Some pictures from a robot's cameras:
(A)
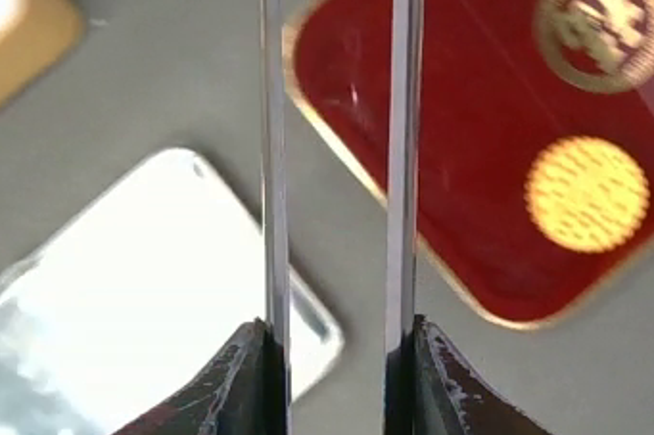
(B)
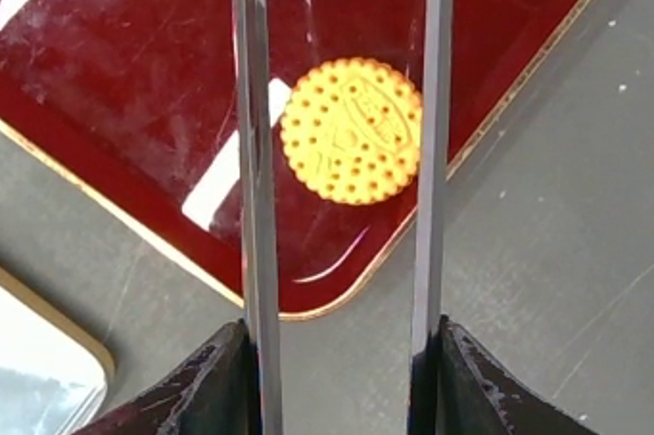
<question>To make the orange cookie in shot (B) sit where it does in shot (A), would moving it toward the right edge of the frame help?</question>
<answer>yes</answer>
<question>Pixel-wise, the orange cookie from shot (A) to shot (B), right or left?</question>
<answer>left</answer>
